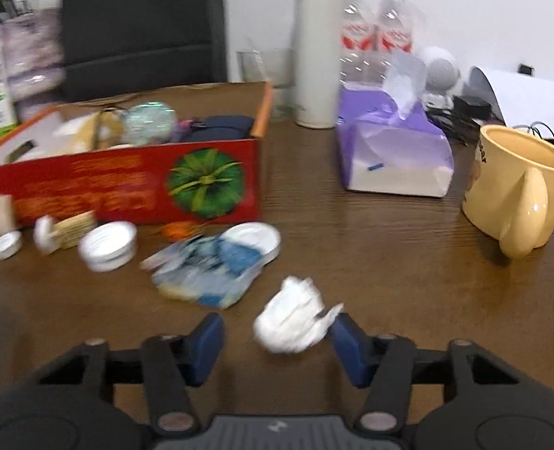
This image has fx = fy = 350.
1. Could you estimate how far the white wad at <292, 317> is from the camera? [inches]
Approx. 7 in.
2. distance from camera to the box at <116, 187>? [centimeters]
Approx. 25 cm.
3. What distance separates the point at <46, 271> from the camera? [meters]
Approx. 0.22 m.
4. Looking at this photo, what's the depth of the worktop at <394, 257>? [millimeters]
Approx. 234 mm.
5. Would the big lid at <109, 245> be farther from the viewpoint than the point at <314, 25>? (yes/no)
No.
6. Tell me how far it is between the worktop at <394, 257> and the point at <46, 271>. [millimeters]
Approx. 263 mm.
